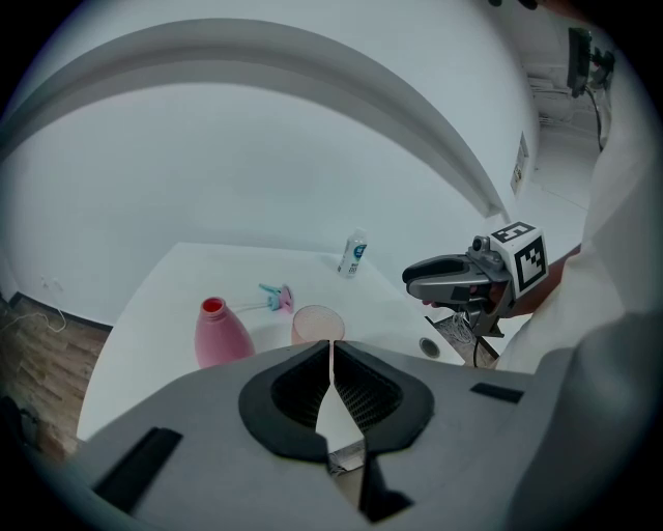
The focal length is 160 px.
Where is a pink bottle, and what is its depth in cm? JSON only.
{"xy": [222, 334], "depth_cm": 12.5}
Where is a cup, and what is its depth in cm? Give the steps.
Pixel: (316, 324)
Edge pixels: (292, 325), (343, 321)
Size in the image = √((343 - 292)² + (325 - 321)²) = 51 px
True size ≈ 7.3 cm
Distance = focal length × true size / size in the image = 160 × 7.3 / 51 = 22.9 cm
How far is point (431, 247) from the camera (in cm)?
100.2
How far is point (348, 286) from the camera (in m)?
0.49
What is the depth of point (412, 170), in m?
0.66
